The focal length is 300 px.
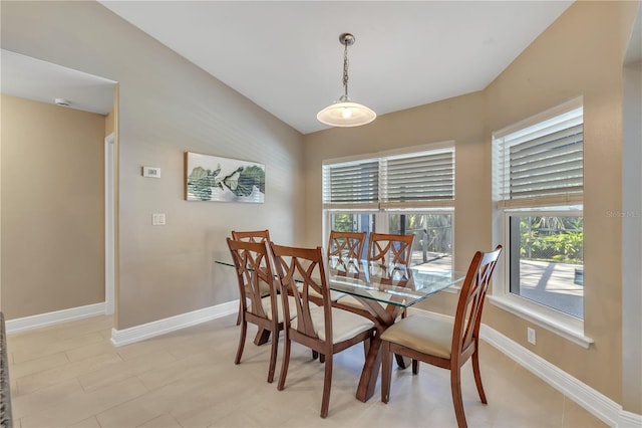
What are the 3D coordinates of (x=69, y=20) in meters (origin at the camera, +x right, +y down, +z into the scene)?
(-2.05, -1.57, 2.44)

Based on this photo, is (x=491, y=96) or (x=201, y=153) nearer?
(x=491, y=96)

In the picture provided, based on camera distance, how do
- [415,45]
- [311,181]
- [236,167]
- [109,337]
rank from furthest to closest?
[311,181]
[236,167]
[109,337]
[415,45]

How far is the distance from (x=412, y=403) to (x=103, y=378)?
2.23 metres

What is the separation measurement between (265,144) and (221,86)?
2.83 feet

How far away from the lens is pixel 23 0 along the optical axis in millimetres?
2240

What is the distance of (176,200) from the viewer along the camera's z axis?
3.15 m

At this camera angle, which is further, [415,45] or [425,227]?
[425,227]

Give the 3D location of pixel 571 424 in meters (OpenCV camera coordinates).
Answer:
(1.46, 1.23, 1.75)

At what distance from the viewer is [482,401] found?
1.93 meters

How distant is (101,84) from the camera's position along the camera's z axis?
9.01ft

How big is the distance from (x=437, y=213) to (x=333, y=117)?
5.73 feet

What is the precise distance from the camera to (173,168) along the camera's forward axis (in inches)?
123

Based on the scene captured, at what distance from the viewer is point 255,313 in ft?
7.75

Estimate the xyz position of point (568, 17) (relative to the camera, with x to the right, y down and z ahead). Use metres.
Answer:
(1.67, -1.32, 2.01)

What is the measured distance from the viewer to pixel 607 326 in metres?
1.77

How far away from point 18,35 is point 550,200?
4.14 metres

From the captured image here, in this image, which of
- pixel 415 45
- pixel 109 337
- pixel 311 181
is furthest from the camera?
pixel 311 181

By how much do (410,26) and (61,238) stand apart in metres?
4.03

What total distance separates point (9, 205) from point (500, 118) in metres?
4.79

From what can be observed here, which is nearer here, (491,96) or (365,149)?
(491,96)

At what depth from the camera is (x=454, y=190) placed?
10.3 feet

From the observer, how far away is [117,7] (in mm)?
2582
